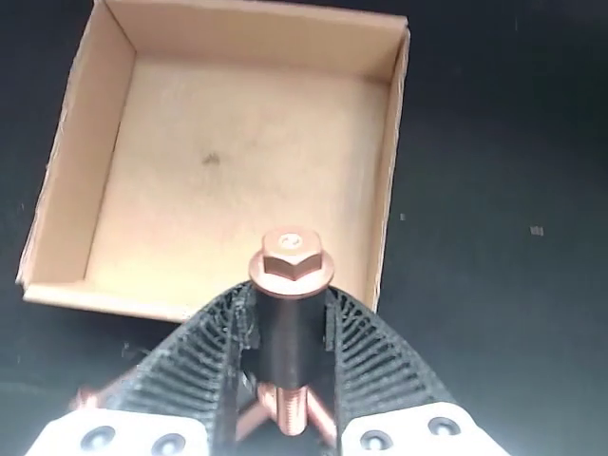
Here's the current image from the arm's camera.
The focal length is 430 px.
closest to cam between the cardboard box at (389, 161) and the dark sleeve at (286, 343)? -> dark sleeve
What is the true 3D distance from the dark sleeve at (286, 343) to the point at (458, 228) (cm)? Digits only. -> 14.3
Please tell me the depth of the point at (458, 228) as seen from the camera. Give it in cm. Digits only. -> 22.9
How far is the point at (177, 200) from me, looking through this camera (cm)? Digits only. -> 23.8
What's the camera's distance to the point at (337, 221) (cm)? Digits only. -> 23.1
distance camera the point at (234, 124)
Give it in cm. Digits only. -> 24.4
